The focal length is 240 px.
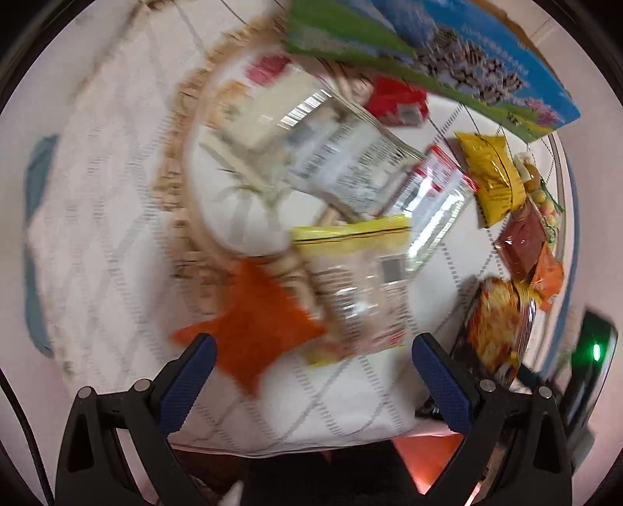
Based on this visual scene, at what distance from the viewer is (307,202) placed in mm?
171

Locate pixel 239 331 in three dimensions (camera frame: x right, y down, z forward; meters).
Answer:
(-0.050, 0.046, 0.155)

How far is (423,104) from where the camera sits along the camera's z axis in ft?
0.514

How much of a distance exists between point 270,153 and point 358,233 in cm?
8.5

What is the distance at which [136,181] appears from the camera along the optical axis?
156 millimetres

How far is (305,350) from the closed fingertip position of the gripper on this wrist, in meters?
0.056

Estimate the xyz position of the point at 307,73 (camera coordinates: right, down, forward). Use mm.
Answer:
(-4, -152, 146)

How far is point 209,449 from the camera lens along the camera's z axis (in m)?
0.177

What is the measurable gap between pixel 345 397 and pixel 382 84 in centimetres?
27.4

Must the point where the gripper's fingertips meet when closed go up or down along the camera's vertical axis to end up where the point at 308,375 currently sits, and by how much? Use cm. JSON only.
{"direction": "down", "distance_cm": 5.6}

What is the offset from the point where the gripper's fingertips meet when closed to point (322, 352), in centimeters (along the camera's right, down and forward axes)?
(0.8, 3.3, 4.4)

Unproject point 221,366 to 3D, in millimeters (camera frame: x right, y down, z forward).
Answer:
(-66, 75, 156)

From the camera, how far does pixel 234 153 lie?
0.163 meters

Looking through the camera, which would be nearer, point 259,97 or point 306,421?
point 259,97

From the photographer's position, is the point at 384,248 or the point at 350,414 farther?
the point at 350,414

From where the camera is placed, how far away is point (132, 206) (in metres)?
0.157

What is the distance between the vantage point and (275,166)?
0.535 ft

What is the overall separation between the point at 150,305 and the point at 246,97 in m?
0.185

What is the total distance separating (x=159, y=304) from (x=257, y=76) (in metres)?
0.204

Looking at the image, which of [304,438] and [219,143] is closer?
[219,143]

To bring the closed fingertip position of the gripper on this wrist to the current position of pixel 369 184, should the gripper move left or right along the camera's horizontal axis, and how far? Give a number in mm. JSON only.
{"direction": "right", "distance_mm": 41}

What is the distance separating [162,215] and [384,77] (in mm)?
222

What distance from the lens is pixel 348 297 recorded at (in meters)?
0.161

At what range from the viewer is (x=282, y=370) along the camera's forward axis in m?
0.178

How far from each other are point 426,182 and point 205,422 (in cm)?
28.3
